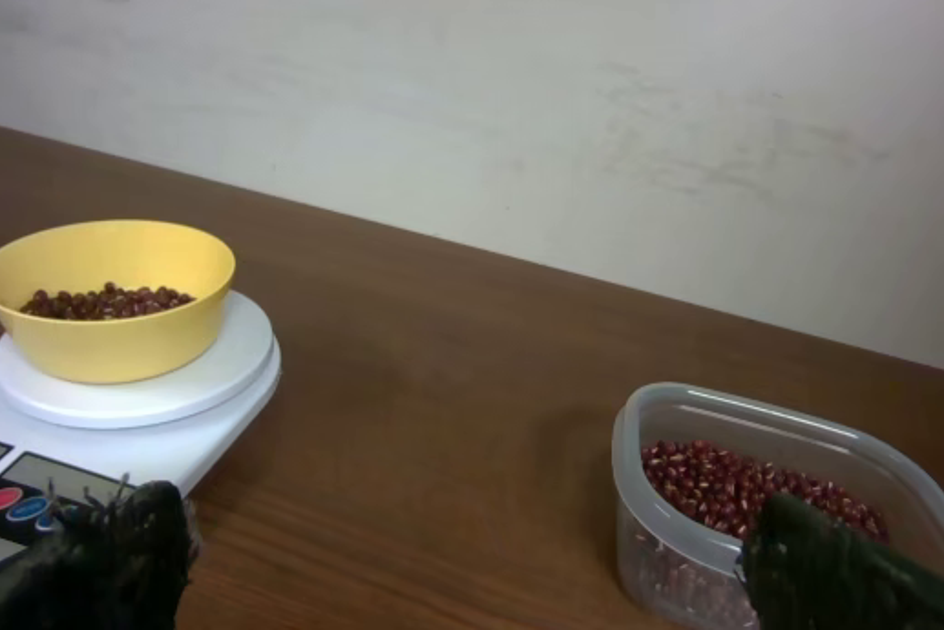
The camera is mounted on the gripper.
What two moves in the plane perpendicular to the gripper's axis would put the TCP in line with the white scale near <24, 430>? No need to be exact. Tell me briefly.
Go 22 cm to the left and 11 cm down.
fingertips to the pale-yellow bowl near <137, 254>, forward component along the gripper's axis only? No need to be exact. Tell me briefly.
About 27 cm, forward only.
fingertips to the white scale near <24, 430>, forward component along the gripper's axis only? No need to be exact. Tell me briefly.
About 16 cm, forward only.
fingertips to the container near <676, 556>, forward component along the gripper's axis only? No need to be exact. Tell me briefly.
About 11 cm, forward only.
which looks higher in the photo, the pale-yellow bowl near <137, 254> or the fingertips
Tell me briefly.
The pale-yellow bowl near <137, 254> is higher in the photo.
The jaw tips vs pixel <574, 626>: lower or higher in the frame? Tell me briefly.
In the frame, the jaw tips appear higher than pixel <574, 626>.
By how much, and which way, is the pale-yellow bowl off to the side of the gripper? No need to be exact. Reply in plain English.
21 cm to the left to line up with the pale-yellow bowl.
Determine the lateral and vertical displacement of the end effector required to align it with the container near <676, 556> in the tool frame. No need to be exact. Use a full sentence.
Move 8 cm to the right and 13 cm down to align with the container near <676, 556>.
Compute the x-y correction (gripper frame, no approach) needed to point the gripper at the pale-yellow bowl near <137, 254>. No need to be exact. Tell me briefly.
Shift 21 cm to the left and 6 cm down.
